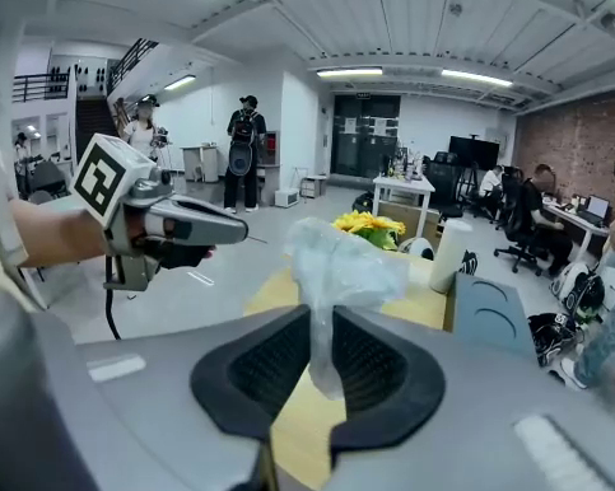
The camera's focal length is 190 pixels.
1. Determine whether the spot at pixel column 318, row 113 or the spot at pixel column 341, row 183 is closer to the camera.
Looks like the spot at pixel column 318, row 113.
2. Please give distance of the spot at pixel column 364, row 160 from the spot at pixel column 191, row 140. (Unit: meters)
~4.56 m
3. Give the pixel coordinates of any bag.
column 340, row 262
